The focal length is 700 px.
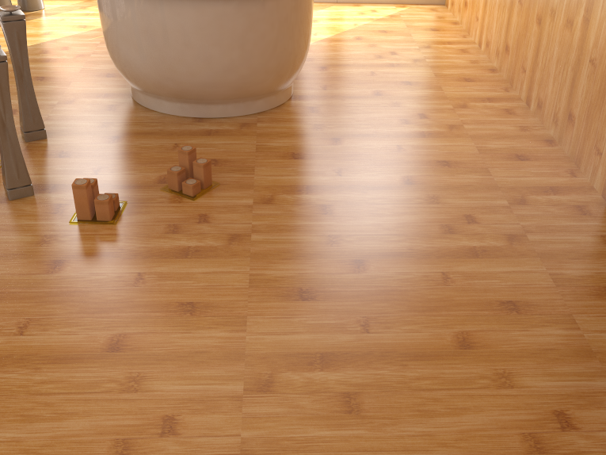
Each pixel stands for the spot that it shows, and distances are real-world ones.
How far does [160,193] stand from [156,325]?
0.68 m

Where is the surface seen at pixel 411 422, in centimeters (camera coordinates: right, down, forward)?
(23, 41, 148)

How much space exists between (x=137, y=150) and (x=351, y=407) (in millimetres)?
1434

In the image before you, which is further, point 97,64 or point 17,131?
point 97,64

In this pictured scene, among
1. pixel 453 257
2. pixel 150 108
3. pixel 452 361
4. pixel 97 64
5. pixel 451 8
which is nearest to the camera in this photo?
pixel 452 361

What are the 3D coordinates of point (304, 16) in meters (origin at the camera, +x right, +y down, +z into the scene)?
(0.01, -0.82, 2.71)

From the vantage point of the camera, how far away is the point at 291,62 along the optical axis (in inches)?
109

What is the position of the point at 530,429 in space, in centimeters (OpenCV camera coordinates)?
(48, 42, 147)

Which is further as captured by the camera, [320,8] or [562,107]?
[320,8]

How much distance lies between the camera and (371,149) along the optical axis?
8.59 ft

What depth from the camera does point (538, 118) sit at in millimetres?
2913

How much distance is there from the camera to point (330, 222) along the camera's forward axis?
216 cm

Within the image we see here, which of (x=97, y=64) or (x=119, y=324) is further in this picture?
(x=97, y=64)

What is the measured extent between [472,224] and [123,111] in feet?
4.96

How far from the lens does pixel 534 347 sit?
1689 millimetres

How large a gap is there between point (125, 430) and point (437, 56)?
8.92ft

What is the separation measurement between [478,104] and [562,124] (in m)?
0.45

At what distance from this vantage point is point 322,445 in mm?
1421

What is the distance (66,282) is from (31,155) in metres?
0.82

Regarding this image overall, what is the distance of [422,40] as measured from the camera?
3.83 m

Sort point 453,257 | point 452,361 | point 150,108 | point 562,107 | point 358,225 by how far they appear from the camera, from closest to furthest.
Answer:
1. point 452,361
2. point 453,257
3. point 358,225
4. point 562,107
5. point 150,108

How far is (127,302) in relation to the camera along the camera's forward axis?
5.92ft

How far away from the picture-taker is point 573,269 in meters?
1.97
